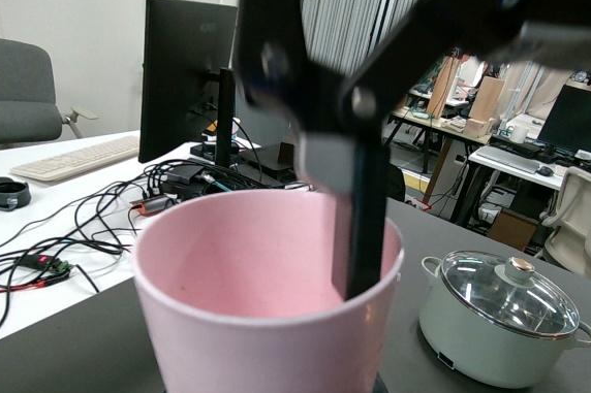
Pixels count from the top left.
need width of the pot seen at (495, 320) 9.2 inches.
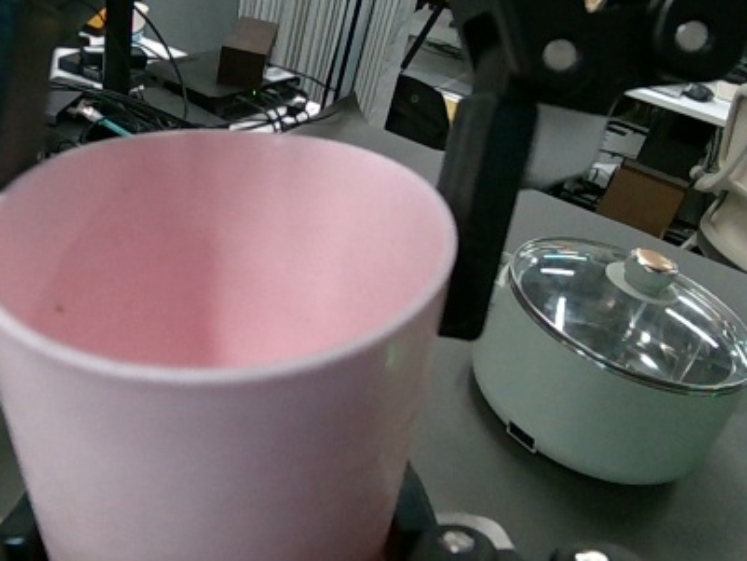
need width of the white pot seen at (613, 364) 9.5 inches.
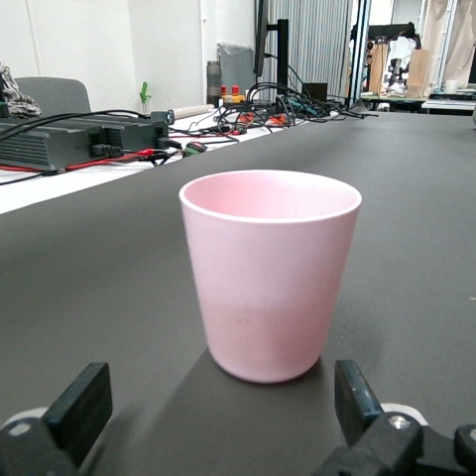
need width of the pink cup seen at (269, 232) 2.4 inches.
